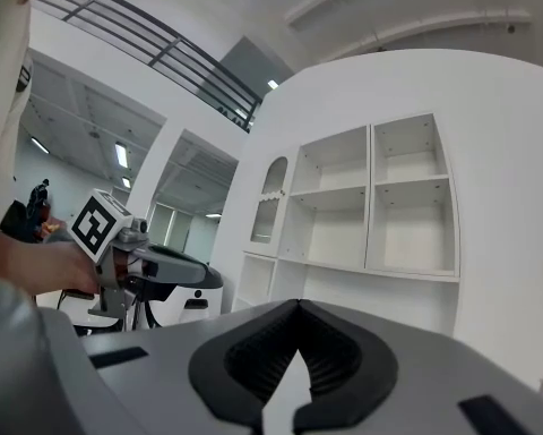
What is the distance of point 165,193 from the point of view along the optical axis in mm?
5572

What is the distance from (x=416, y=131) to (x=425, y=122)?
2.51 inches

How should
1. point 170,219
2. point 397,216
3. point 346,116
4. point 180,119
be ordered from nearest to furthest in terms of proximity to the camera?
point 397,216 → point 346,116 → point 180,119 → point 170,219

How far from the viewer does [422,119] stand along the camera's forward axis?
0.473 metres

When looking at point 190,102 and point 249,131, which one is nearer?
point 190,102

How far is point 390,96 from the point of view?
0.803m

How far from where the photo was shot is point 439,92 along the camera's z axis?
22.09 inches

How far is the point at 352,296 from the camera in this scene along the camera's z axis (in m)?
0.699

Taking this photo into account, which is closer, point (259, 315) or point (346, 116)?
point (259, 315)

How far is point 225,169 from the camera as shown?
10.115 feet

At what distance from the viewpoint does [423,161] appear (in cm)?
60.5

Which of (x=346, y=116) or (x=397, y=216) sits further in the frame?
(x=346, y=116)

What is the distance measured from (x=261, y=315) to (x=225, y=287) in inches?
61.40

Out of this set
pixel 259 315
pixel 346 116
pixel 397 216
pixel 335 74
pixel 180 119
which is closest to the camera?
pixel 259 315

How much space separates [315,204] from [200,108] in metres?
1.948

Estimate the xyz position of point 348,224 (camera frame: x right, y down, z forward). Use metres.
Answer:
(0.399, 0.038, 0.825)

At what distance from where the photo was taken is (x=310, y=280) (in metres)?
0.898

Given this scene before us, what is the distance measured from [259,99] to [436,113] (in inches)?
113.36

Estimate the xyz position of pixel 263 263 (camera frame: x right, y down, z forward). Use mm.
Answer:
(-57, 287, 1063)

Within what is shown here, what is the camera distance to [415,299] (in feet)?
1.617

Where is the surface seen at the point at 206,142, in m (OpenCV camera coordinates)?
(-0.810, -0.905, 1.979)

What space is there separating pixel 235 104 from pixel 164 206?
570.4 cm

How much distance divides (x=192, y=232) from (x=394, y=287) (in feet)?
23.092
